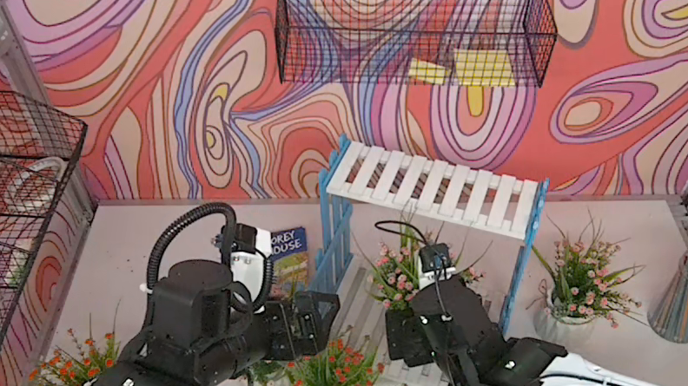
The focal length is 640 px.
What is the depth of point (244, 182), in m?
1.23
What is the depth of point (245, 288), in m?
0.58
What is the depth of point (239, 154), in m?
1.19
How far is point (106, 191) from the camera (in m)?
1.24
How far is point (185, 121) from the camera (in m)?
1.13
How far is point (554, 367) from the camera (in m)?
0.60
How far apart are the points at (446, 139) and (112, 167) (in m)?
0.63
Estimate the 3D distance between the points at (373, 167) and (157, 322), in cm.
43.5
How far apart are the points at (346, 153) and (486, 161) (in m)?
0.40
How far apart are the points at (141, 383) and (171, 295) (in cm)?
7.7
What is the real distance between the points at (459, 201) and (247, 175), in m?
0.52
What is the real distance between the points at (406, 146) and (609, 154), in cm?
38.6
